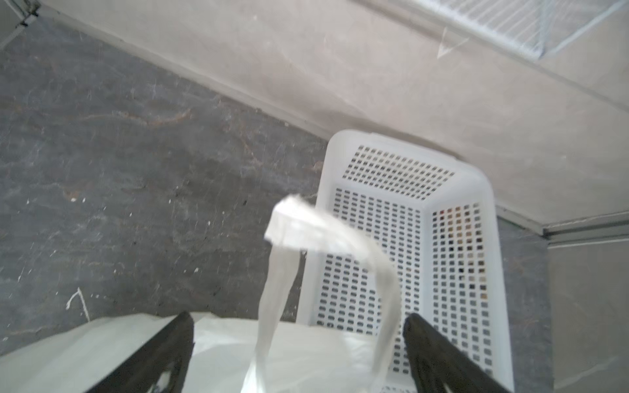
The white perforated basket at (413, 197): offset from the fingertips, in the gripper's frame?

0.204m to the right / 0.096m down / 0.307m forward.

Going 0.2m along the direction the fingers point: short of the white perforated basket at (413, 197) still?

Yep.

